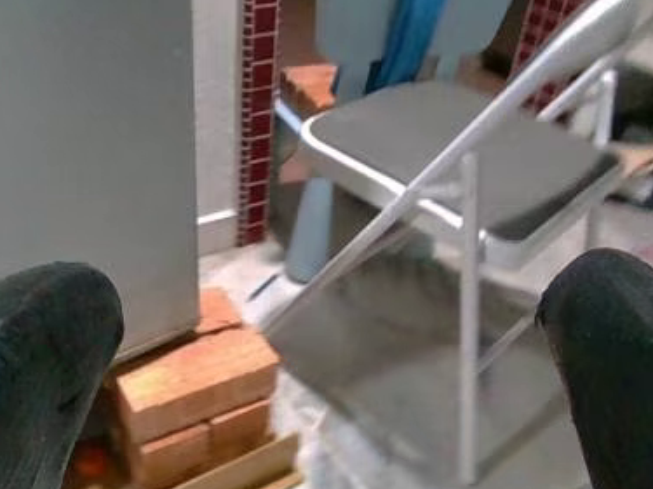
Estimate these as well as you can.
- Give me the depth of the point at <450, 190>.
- 86.0 centimetres
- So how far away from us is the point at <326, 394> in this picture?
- 113.4 centimetres
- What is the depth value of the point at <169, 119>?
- 74.3 centimetres
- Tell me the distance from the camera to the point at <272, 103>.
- 128.9 centimetres
